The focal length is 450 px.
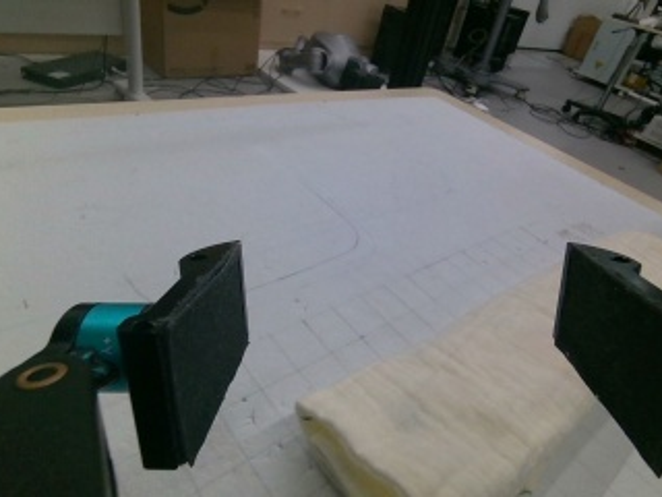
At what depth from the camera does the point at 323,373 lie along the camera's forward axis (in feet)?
0.680

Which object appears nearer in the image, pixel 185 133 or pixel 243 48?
pixel 185 133

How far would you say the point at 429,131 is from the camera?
0.499m

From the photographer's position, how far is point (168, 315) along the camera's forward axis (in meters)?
0.070

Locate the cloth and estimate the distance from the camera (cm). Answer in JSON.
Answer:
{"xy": [478, 394], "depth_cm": 18.1}

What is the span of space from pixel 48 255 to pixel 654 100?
402.1 cm

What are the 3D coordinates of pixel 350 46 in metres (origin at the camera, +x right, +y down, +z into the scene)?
(0.114, -1.147, 2.546)

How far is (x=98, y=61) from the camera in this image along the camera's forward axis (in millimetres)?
2141

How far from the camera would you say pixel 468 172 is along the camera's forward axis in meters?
0.428

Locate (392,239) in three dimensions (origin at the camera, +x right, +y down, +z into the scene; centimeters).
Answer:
(4.2, -0.6, 30.8)

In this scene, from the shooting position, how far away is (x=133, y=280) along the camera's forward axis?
234 millimetres

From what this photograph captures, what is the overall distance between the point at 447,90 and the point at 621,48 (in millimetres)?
1816

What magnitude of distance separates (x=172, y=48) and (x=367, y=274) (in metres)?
2.310

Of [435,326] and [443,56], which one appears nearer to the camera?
[435,326]

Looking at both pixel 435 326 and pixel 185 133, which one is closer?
pixel 435 326

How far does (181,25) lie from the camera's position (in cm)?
216.7

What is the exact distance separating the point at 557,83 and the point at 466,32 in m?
1.276

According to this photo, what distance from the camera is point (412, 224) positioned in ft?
1.082
